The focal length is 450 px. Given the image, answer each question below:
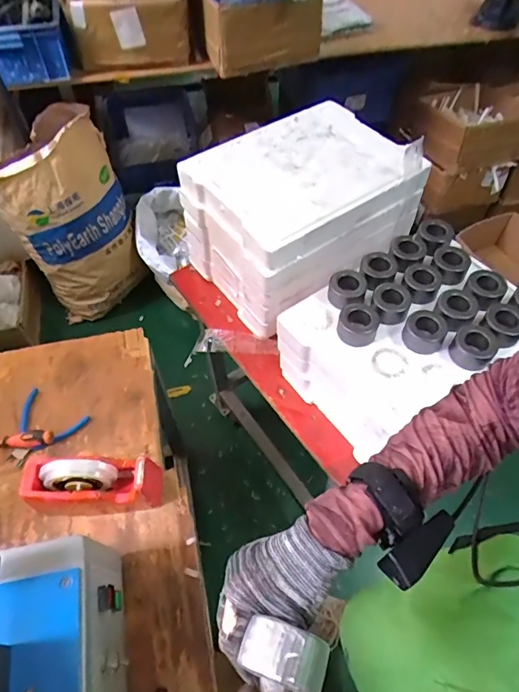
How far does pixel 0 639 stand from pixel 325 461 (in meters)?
0.496

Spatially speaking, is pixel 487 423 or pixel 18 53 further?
pixel 18 53

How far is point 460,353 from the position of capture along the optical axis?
0.675 metres

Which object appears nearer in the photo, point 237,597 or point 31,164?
point 237,597

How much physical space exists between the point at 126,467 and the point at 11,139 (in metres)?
1.222

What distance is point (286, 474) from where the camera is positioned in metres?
1.220

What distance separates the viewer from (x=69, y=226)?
1411 millimetres

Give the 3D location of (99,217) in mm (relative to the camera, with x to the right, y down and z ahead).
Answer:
(-512, -413, 1450)

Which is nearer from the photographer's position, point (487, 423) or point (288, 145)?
point (487, 423)

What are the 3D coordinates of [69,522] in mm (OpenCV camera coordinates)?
(-314, 292, 748)

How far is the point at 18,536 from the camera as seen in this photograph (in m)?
0.740

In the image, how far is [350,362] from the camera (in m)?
0.707

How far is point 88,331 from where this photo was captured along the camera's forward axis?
1.700 metres

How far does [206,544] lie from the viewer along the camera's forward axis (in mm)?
1329

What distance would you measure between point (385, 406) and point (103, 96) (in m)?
2.133

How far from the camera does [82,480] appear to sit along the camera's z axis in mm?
699

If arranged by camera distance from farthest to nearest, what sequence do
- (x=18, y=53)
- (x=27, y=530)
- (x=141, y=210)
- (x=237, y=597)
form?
(x=141, y=210) > (x=18, y=53) > (x=27, y=530) > (x=237, y=597)

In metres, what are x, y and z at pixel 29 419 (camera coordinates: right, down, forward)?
(-0.433, 0.139, 0.851)

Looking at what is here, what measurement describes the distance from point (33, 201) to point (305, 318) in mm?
1005

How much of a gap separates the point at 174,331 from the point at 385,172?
3.706ft

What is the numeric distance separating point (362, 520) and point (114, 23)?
1.391 m

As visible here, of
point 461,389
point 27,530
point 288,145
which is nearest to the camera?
point 461,389

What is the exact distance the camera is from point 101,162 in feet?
4.645
